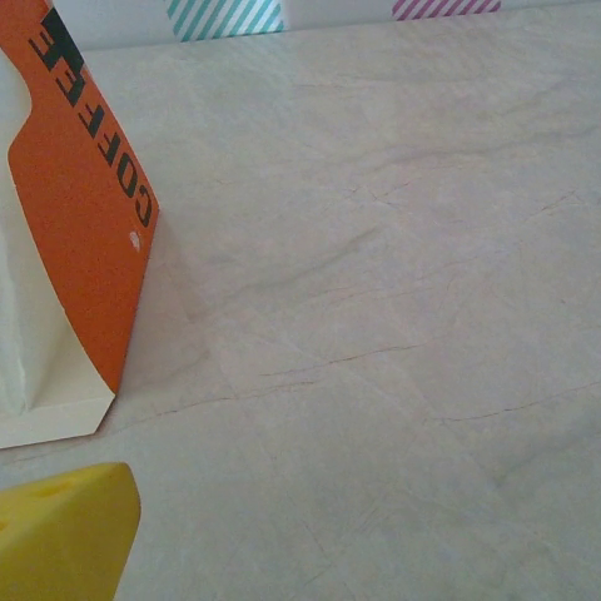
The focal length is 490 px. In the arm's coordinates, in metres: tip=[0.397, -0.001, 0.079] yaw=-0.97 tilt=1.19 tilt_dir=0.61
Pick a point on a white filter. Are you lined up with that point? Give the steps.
White filter: pixel (23, 324)
Where the gripper would land if lowered straight down: (390, 575)
Error right in the picture: about -0.116 m
Error up in the picture: about 0.064 m
Picture right, in the arm's axes = (cos(yaw), sin(yaw)) = (cos(-0.97), sin(-0.97)) = (0.565, -0.825)
Picture up, in the arm's axes = (-sin(yaw), cos(yaw)) = (0.825, 0.565)
Move = error right * picture right + error up * picture up = -0.116 * (0.565, -0.825) + 0.064 * (0.825, 0.565) = (-0.013, 0.132) m
Goal = tip + move = (0.397, -0.001) + (-0.013, 0.132) = (0.384, 0.131) m
Length of the move = sqrt((-0.013)^2 + 0.132^2) = 0.133 m
Lined up (within 0.02 m)? 0.133 >= 0.02, so no
